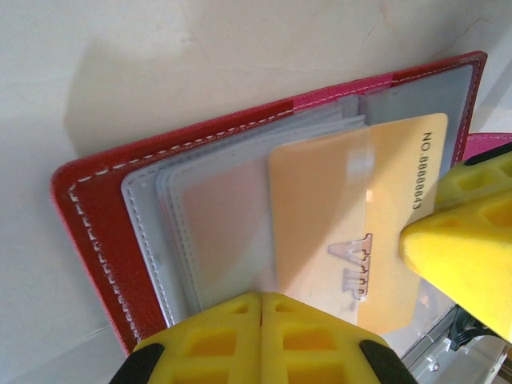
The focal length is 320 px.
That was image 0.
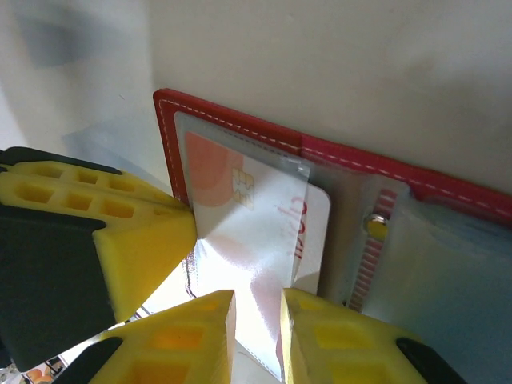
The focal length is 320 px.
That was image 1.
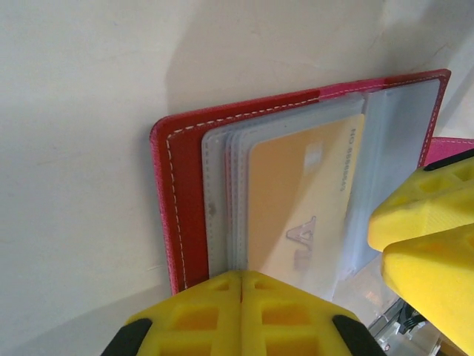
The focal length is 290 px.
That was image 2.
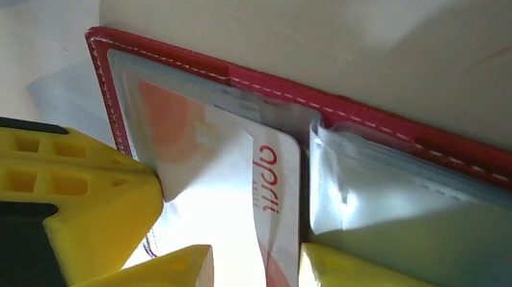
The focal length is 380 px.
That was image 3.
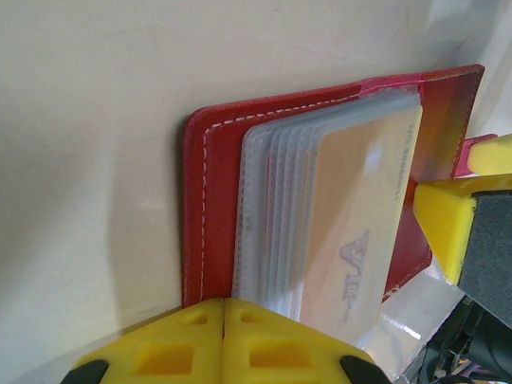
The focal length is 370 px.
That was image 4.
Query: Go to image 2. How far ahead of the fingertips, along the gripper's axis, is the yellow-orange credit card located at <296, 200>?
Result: approx. 19 millimeters
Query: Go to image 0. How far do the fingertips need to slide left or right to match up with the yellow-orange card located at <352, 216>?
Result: 26 millimeters right
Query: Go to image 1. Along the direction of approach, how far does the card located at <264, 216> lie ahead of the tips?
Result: approx. 7 millimeters
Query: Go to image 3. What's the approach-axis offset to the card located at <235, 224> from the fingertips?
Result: approx. 14 millimeters
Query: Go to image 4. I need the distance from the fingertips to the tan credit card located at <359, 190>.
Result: approx. 49 millimeters
